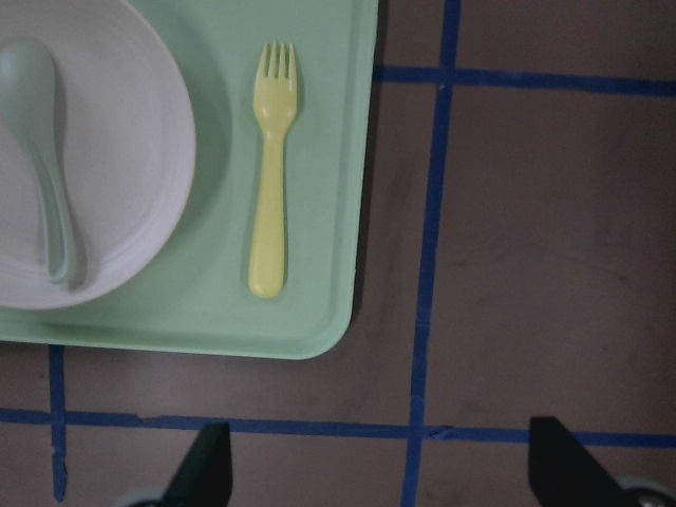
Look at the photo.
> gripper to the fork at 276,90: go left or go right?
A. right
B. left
B
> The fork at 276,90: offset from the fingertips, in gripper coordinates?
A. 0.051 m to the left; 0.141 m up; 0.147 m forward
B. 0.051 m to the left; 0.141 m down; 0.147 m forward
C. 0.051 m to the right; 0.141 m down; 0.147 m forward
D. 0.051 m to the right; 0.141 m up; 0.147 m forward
A
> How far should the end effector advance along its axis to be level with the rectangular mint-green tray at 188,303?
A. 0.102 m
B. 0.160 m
B
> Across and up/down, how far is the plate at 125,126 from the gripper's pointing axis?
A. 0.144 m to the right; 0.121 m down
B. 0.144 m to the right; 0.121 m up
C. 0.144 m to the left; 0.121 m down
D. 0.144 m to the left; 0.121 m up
D
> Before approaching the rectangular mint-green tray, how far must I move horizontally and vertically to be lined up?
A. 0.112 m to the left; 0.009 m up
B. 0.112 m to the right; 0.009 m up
A
